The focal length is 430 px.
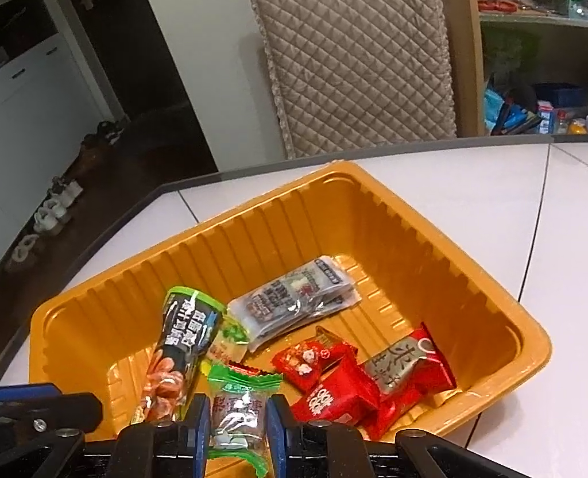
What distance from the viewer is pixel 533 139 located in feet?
1.43

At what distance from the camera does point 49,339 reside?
0.868 ft

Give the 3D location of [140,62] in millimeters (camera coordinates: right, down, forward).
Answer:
(-1000, -1243, 2644)

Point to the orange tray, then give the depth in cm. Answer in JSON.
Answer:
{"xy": [526, 330], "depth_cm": 18.9}

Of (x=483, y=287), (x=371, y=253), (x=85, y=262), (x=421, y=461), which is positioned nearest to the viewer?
(x=421, y=461)

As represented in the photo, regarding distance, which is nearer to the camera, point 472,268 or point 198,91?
point 472,268

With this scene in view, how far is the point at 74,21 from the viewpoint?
240.4 cm

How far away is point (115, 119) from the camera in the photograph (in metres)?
2.87

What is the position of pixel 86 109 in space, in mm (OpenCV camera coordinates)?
(-1383, -938, 2615)

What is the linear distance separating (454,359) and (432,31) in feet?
2.83

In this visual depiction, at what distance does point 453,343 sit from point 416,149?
0.890 ft

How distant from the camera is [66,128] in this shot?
2390 millimetres

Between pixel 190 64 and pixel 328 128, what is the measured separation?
49.9 cm

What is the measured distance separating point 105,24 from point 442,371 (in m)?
3.05

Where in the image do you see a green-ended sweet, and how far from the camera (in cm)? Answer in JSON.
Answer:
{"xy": [239, 410], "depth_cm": 12.8}

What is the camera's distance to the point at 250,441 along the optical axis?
0.393 feet

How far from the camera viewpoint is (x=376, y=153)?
0.46m

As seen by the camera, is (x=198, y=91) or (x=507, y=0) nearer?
(x=507, y=0)

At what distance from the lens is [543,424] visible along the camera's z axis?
0.689ft
